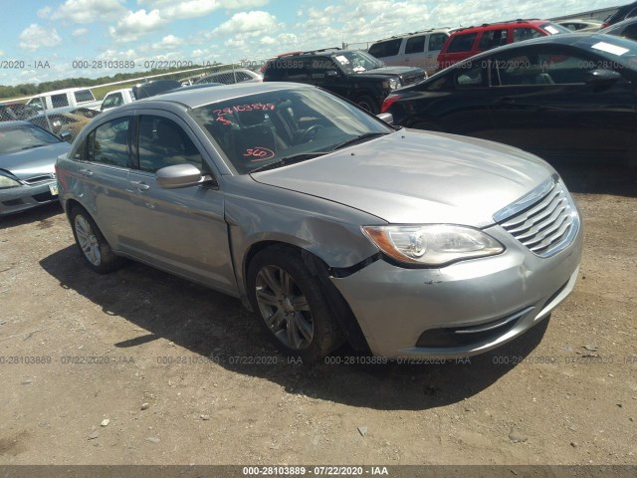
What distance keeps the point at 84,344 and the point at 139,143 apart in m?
1.65

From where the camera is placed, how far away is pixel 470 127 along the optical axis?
6.56m

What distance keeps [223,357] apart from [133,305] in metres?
1.42

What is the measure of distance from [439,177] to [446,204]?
0.33 metres

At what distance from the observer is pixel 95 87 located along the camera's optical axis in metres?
20.0

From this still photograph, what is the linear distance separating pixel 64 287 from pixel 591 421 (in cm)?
480

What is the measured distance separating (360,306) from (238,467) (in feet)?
3.29

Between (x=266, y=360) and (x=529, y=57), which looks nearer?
(x=266, y=360)

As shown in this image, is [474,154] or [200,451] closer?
[200,451]

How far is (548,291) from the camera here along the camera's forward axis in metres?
2.79

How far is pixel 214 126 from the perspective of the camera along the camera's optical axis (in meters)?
3.72

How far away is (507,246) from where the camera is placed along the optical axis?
2.65 metres

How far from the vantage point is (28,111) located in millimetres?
18109

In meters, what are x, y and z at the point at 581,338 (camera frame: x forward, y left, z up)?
(3.18, -1.60, -0.60)

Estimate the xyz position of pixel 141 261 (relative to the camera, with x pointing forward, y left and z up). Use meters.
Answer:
(4.55, 1.54, -0.20)

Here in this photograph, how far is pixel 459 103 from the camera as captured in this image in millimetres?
6633

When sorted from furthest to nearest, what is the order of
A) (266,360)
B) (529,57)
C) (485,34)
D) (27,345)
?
(485,34)
(529,57)
(27,345)
(266,360)

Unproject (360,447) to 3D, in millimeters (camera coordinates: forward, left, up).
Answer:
(2576, -209, -1029)

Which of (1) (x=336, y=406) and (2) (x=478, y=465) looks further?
(1) (x=336, y=406)

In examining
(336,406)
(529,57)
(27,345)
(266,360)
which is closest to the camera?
(336,406)

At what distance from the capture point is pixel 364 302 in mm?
2705

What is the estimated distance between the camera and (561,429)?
2.52 m

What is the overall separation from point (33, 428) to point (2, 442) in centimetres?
17
